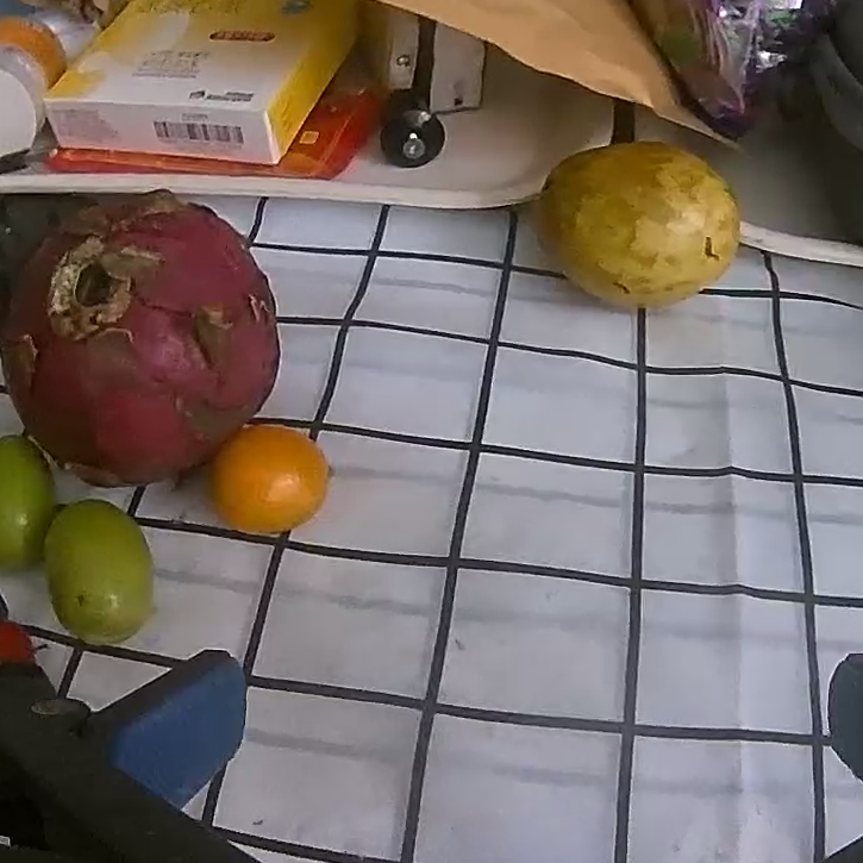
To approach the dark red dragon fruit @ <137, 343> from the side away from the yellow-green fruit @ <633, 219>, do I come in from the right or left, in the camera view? left
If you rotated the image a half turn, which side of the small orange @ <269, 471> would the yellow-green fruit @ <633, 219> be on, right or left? left
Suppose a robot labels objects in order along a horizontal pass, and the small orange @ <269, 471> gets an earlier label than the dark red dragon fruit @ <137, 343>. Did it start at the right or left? right
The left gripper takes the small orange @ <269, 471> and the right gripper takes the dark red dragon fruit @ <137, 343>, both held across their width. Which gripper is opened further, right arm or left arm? right arm
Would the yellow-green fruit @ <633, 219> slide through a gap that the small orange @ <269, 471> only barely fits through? no
